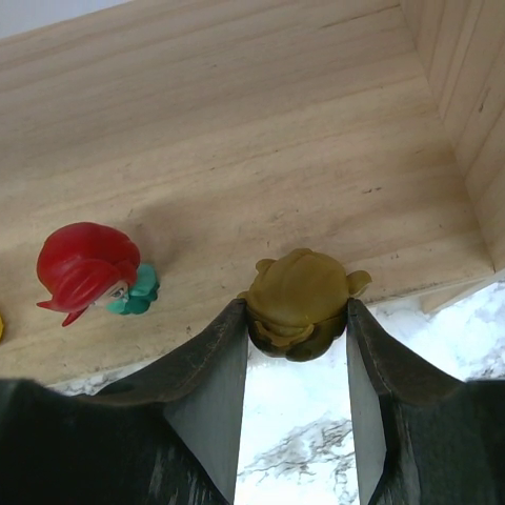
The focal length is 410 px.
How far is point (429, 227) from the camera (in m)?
0.184
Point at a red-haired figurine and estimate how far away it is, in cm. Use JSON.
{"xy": [88, 265], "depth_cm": 14.7}
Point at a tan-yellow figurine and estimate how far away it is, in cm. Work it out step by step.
Pixel: (297, 297)
Edge pixels: (268, 355), (323, 254)
Span in the image = sqrt((323 - 268)^2 + (355 - 254)^2) = 115 px
Real span ≈ 3.8 cm
Distance from the camera = focal length * real span / span in the image = 410 * 3.8 / 115 = 13.5 cm
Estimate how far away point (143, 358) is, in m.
0.185
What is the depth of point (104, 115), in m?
0.217
